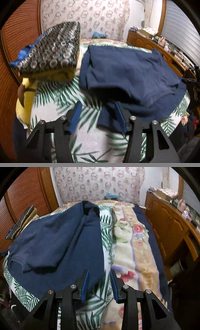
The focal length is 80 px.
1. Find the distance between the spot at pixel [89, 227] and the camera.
Somewhere near 214 millimetres.
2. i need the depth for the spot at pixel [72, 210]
It's about 224 millimetres away.
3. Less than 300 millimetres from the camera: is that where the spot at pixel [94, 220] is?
Yep
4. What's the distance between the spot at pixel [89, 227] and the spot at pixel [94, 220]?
It comes to 31 millimetres.
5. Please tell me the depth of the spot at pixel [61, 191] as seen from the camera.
1599 millimetres.
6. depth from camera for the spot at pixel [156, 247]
Looks like 532 millimetres.
